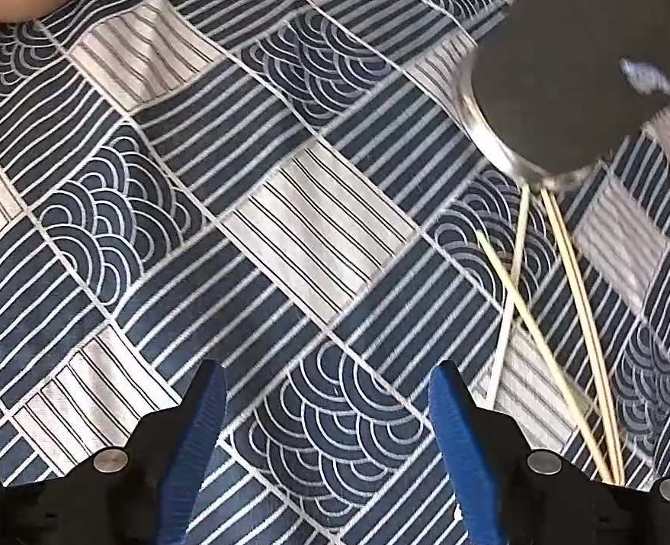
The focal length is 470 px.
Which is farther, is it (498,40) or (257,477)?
(498,40)

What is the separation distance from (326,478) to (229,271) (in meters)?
0.111

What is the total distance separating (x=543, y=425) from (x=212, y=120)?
0.830ft

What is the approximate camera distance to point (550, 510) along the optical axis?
6.3 cm

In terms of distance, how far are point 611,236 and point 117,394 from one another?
1.033 feet

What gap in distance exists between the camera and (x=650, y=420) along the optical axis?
0.258 meters

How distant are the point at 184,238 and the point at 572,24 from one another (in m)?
0.216

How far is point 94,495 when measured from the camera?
6.4 cm

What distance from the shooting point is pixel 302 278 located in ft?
0.761

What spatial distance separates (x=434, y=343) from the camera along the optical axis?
0.784ft

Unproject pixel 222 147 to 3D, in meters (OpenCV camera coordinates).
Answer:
(-0.059, -0.066, 0.240)

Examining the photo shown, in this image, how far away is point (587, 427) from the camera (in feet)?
0.794

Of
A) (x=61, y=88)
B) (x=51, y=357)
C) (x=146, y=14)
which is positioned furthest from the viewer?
(x=146, y=14)

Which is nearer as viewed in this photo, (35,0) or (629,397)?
(35,0)

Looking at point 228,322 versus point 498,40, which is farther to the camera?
point 498,40

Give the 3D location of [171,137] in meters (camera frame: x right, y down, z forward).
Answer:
(-0.087, -0.072, 0.234)

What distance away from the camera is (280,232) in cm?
23.5

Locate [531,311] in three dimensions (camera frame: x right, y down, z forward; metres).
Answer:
(0.114, 0.023, 0.256)

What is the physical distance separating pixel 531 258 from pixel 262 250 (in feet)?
0.517

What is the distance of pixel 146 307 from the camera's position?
21.0 centimetres

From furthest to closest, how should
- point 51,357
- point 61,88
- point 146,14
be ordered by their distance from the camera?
1. point 146,14
2. point 61,88
3. point 51,357

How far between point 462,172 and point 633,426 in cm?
20.3

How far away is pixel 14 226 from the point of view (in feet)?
0.668
